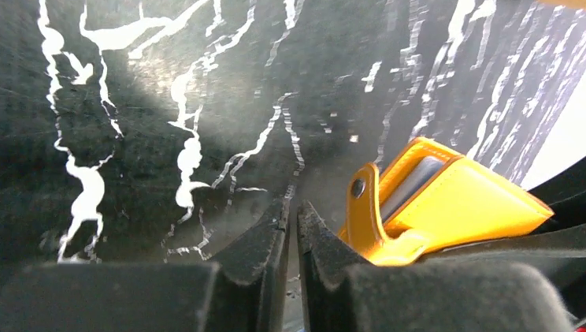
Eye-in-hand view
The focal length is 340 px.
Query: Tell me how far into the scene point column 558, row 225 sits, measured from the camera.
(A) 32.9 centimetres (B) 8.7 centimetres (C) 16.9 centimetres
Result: C
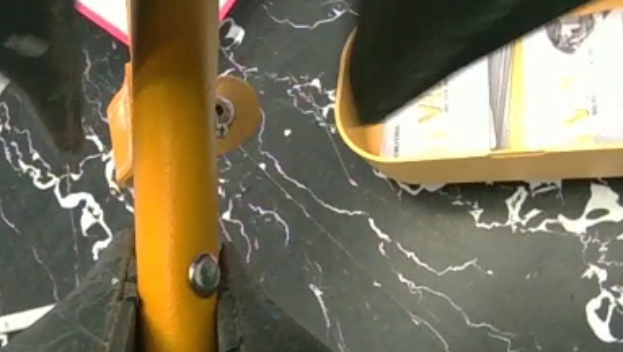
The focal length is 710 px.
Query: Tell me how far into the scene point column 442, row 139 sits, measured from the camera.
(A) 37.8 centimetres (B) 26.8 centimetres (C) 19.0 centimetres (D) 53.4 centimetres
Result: A
